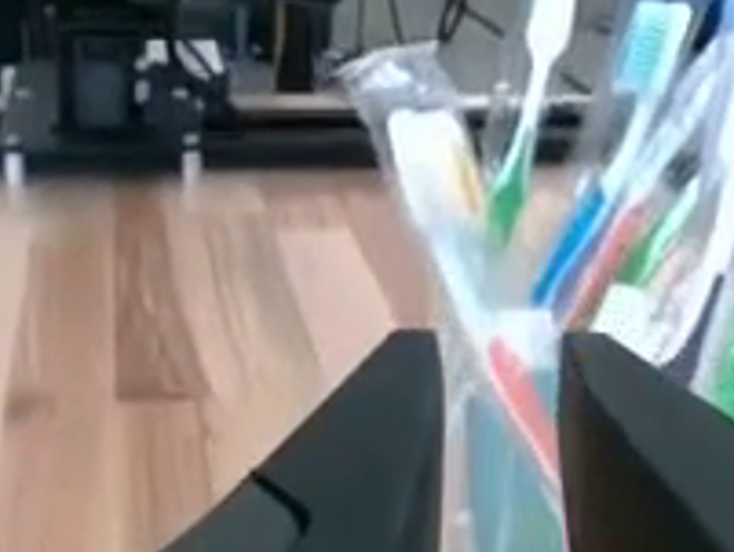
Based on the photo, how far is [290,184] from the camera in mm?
743

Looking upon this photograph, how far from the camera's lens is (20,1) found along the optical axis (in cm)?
112.2

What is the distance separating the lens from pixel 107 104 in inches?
28.87

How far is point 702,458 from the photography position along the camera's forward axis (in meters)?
0.079

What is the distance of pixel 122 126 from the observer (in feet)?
2.441

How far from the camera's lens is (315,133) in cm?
79.3

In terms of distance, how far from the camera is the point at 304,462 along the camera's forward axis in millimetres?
78

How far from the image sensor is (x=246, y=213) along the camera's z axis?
692 millimetres

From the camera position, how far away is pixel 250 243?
65.2cm
